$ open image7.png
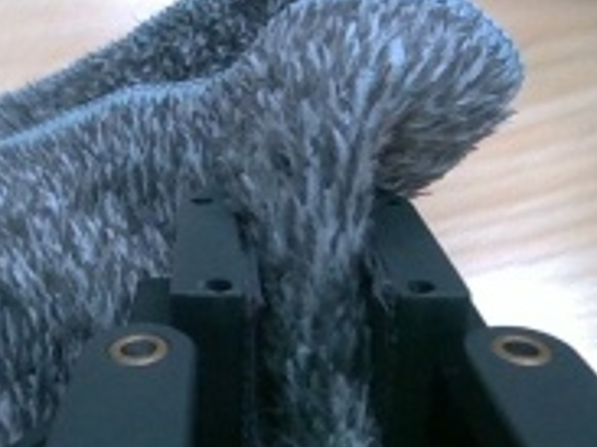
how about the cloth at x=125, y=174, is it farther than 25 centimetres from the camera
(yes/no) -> No.
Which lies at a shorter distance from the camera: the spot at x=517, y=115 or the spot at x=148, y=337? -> The spot at x=148, y=337.
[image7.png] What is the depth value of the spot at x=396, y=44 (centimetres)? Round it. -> Approx. 10 centimetres.
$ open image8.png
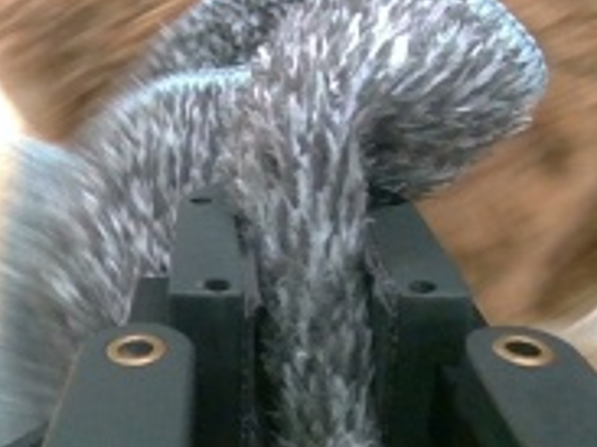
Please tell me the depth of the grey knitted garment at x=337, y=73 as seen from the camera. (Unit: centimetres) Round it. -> Approx. 10 centimetres.
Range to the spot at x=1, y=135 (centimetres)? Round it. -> Approx. 25 centimetres.
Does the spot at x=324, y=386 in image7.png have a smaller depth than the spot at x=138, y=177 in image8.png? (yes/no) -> Yes.
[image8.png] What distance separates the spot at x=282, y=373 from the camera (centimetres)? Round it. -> Approx. 9 centimetres.
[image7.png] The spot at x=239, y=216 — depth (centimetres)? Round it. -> Approx. 10 centimetres.
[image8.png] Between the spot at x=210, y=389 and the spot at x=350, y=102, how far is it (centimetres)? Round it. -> Approx. 4 centimetres.
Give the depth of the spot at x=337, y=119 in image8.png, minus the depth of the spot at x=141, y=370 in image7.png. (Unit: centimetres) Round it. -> 3 centimetres.
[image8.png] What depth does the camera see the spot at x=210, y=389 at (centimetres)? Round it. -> Approx. 8 centimetres.
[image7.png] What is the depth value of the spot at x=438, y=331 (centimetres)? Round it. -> Approx. 8 centimetres.
